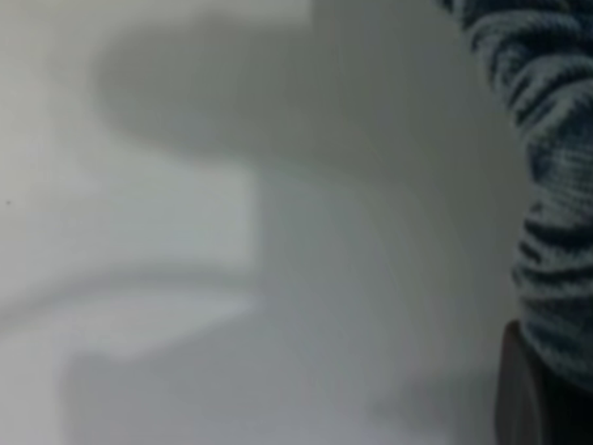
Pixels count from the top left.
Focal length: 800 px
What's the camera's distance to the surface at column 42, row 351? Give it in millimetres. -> 152 millimetres.
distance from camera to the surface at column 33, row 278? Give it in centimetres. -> 15.2 centimetres.
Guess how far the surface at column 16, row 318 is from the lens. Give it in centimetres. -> 15.1 centimetres.
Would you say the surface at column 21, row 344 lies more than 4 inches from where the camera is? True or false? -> True.
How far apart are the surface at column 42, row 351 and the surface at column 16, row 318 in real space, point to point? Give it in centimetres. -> 0.8 centimetres.
